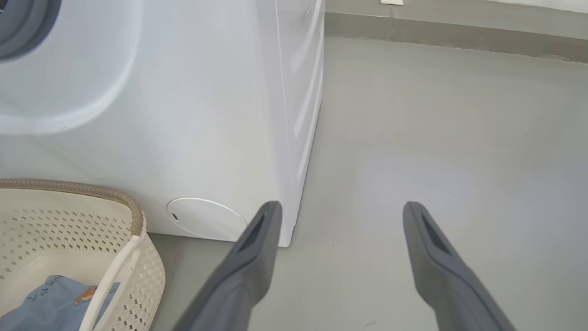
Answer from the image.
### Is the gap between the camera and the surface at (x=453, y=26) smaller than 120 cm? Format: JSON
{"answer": true}

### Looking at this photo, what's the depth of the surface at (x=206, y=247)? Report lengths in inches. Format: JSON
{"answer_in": 18.6}

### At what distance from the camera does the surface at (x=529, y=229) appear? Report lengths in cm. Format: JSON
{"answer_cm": 43.7}

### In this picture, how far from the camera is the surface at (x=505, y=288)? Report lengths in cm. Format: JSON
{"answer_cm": 38.5}

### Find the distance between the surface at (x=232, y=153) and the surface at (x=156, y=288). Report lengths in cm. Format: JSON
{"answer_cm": 21.9}

